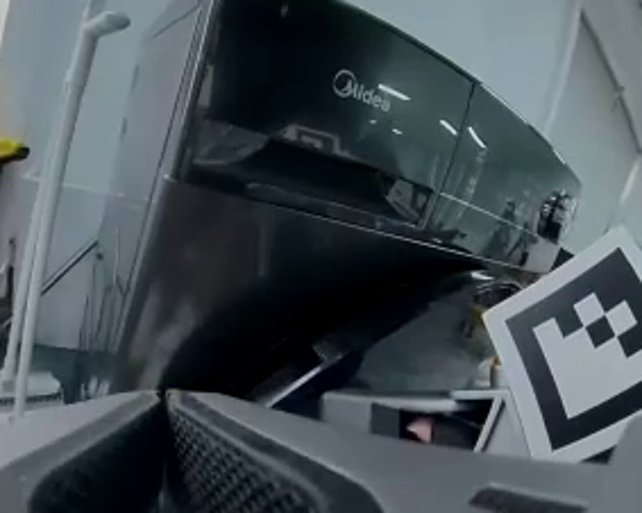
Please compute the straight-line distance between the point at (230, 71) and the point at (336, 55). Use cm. 7.0
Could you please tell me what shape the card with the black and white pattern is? The card looks square, though it is tilted and partly cut off by the edge of the photo.
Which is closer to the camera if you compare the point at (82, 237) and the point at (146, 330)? point at (146, 330)
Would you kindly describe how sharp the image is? The image is rather soft and slightly blurry, with little fine detail.
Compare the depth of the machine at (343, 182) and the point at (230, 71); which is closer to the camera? point at (230, 71)
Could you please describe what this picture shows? A dark, glossy Midea appliance fills much of the view, with a black and white marker card on the right, a pale pole on the left, and grey gripper fingers along the bottom.
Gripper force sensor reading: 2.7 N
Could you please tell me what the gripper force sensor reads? It reads 2.7 N.
